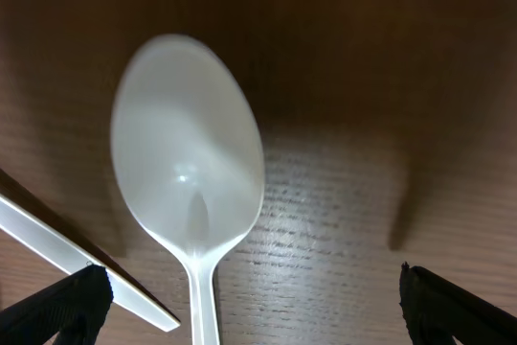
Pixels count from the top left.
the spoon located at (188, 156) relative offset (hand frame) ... 0.016 m left; 0.039 m up; 0.008 m forward
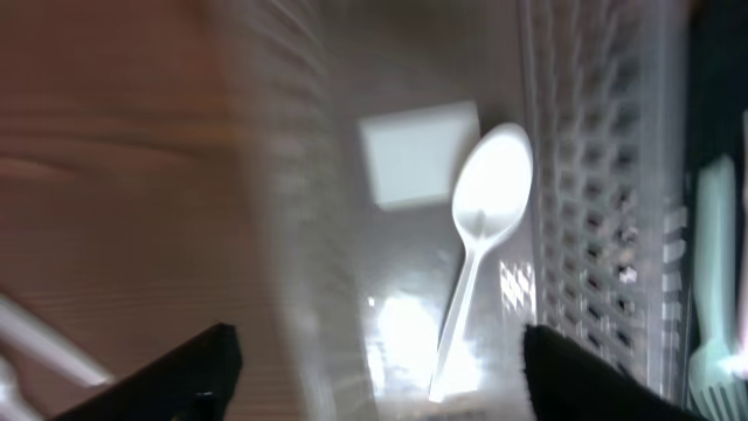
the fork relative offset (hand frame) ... 0.199 m right; 0.116 m down; 0.081 m forward
